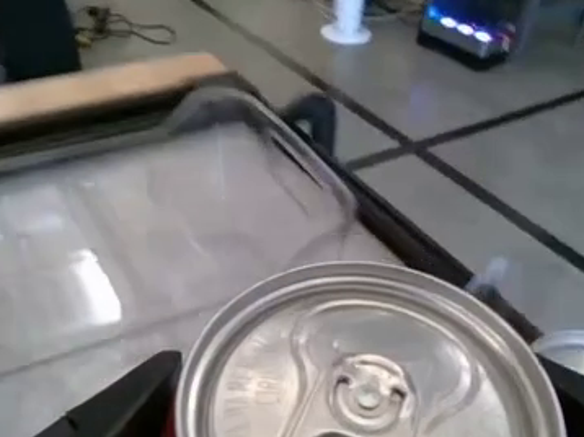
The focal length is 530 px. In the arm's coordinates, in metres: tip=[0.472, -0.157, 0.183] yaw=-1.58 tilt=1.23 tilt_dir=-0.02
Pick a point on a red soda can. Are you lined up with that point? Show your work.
Red soda can: at (362, 428)
Where the gripper would land if it went straight down: (354, 381)
Gap right in the picture ~ -0.001 m
Gap up in the picture ~ -0.022 m
Picture right, in the arm's axes = (cos(yaw), sin(yaw)) = (cos(-1.58), sin(-1.58)) = (-0.009, -1.000)
Picture up, in the arm's axes = (-sin(yaw), cos(yaw)) = (1.000, -0.009)
Move = gap right * picture right + gap up * picture up = -0.001 * (-0.009, -1.000) + (-0.022) * (1.000, -0.009) = (-0.022, 0.001) m
Target = tip + move = (0.472, -0.157) + (-0.022, 0.001) = (0.450, -0.156) m
Length of the move = sqrt((-0.022)**2 + 0.001**2) = 0.022 m
Lined up (within 0.02 m)? 0.022 >= 0.02, so no
